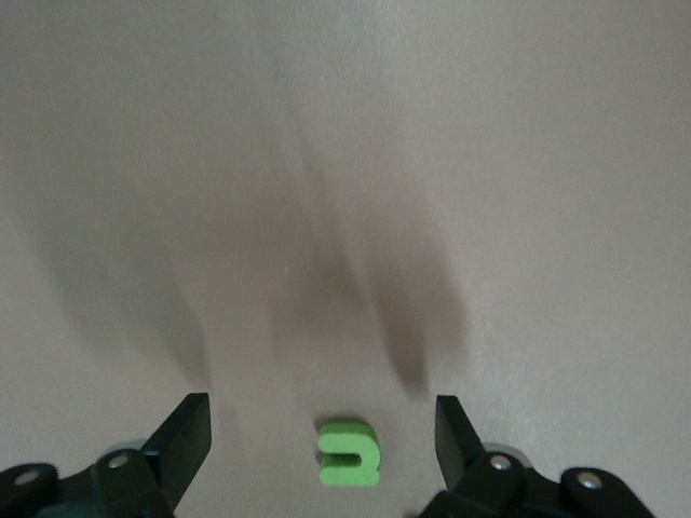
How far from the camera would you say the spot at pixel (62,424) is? Roughly 0.175 m from the viewpoint.
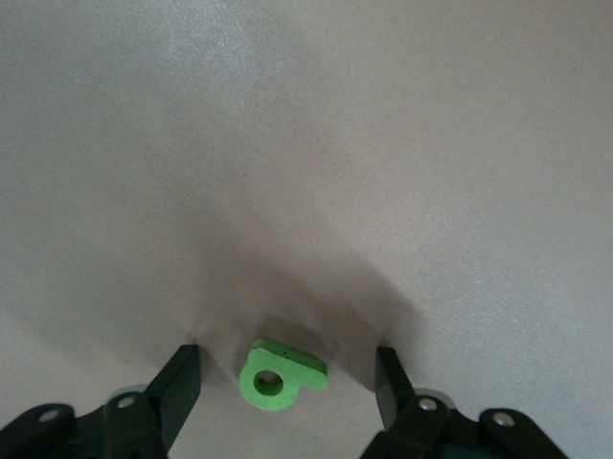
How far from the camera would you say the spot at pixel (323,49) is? Roughly 0.131 m from the viewpoint.
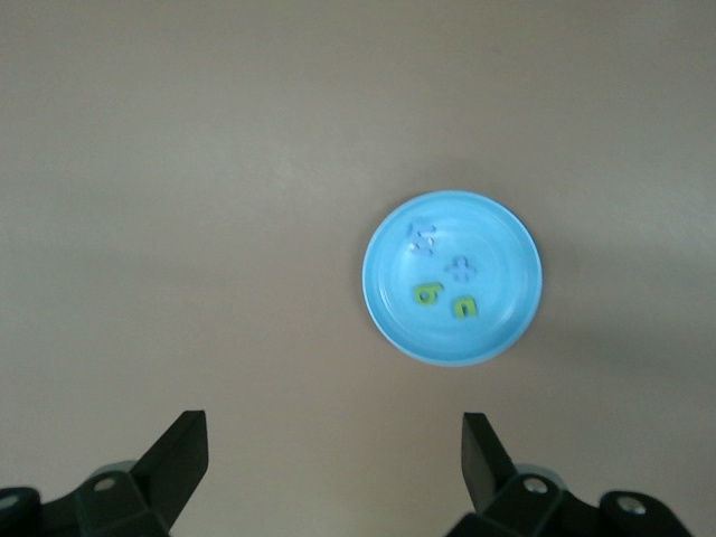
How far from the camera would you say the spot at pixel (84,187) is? Roughly 0.574 m from the viewpoint.
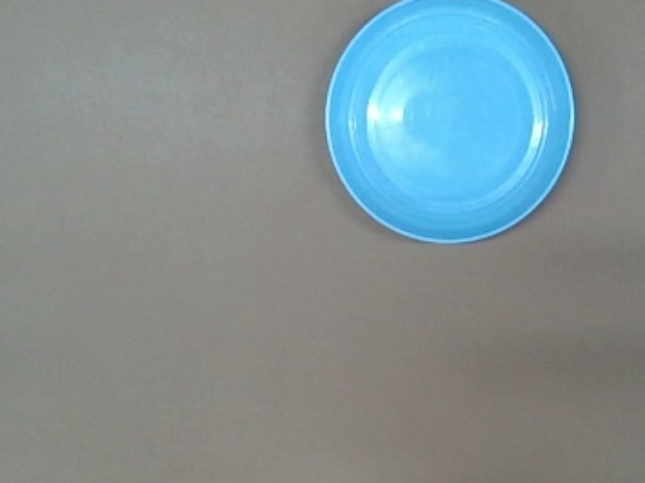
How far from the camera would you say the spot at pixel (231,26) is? Roughly 0.607 m from the viewpoint.
